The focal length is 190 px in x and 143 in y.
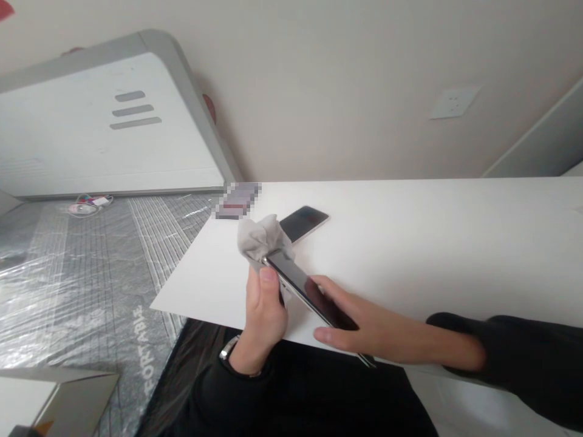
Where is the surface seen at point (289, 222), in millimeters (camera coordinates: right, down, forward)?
(-7, 11, 409)

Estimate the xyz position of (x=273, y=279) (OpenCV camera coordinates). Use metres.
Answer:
(-0.019, 0.079, 0.186)

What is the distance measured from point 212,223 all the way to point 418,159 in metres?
0.78

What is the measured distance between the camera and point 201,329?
455 mm

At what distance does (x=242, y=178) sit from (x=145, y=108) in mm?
437

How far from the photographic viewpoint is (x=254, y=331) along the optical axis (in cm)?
19.1

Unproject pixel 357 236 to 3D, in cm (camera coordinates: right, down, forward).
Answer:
(12.3, 4.7, 38.7)

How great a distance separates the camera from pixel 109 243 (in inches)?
26.50

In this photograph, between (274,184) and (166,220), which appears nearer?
(274,184)

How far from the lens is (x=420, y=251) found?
1.210 ft

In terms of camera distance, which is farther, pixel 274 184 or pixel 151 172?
pixel 151 172

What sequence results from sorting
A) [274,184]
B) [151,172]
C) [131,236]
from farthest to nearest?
[151,172]
[131,236]
[274,184]

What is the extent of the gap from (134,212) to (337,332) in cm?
100.2

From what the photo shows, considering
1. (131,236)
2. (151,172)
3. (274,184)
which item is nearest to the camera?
(274,184)

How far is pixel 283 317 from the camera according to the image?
194mm

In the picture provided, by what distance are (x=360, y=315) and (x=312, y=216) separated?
0.25 m

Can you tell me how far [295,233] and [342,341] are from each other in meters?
0.24

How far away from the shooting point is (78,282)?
547mm

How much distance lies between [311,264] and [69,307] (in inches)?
29.84

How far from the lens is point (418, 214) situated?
0.44 meters

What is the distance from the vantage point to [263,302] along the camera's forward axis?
18.6 centimetres

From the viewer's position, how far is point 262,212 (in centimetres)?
48.1
